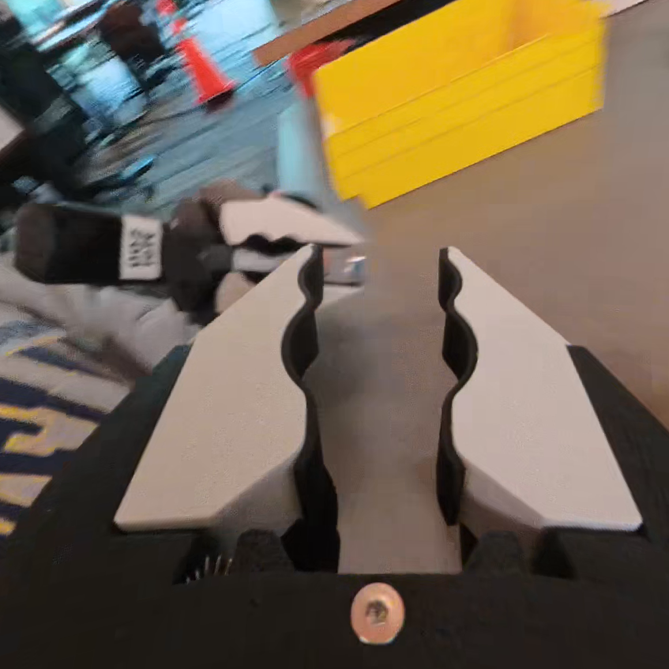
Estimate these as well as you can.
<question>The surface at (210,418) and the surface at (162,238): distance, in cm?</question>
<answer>26.5cm</answer>
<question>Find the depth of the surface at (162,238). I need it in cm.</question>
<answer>31.9cm</answer>
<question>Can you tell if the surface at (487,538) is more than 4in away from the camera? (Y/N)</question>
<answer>N</answer>
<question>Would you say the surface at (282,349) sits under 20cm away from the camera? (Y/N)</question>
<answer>Y</answer>
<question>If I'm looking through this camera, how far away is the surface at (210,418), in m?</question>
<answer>0.083m</answer>
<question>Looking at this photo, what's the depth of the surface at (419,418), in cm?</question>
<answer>32.6cm</answer>
